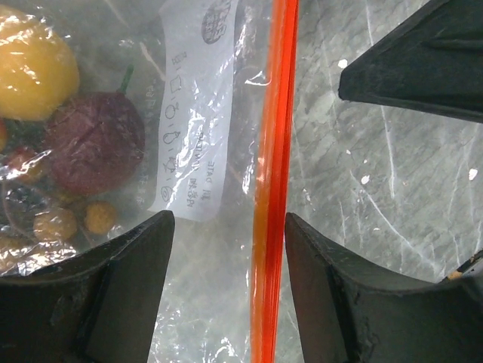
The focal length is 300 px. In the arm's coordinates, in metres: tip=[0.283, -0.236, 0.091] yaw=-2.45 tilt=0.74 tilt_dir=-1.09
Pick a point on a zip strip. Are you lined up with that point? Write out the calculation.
Zip strip: pixel (272, 151)
Where the gripper would land if it went straight down: (224, 192)
Offset right in the picture ~ 0.014 m
Offset up in the picture ~ 0.035 m
Picture right, in the arm's axes = (cos(yaw), sin(yaw)) = (cos(-2.45), sin(-2.45)) = (-0.770, -0.638)
Picture up, in the arm's axes = (-sin(yaw), cos(yaw)) = (0.638, -0.770)
Move = offset right * picture right + offset up * picture up = 0.014 * (-0.770, -0.638) + 0.035 * (0.638, -0.770) = (0.012, -0.036) m
Target = tip + move = (0.283, -0.236) + (0.012, -0.036) = (0.295, -0.272) m
Length of the move = sqrt(0.012**2 + (-0.036)**2) = 0.038 m
Lined up (within 0.02 m)? 0.038 >= 0.02, so no
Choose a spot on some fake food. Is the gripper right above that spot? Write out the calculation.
Fake food: pixel (94, 140)
Where the gripper would land if it went straight down: (224, 192)
Offset right in the picture ~ -0.078 m
Offset up in the picture ~ 0.041 m
Picture right, in the arm's axes = (cos(yaw), sin(yaw)) = (cos(-2.45), sin(-2.45)) = (-0.770, -0.638)
Picture up, in the arm's axes = (-sin(yaw), cos(yaw)) = (0.638, -0.770)
Move = offset right * picture right + offset up * picture up = -0.078 * (-0.770, -0.638) + 0.041 * (0.638, -0.770) = (0.086, 0.018) m
Target = tip + move = (0.283, -0.236) + (0.086, 0.018) = (0.369, -0.218) m
Length of the move = sqrt(0.086**2 + 0.018**2) = 0.088 m
Lined up (within 0.02 m)? 0.088 >= 0.02, so no
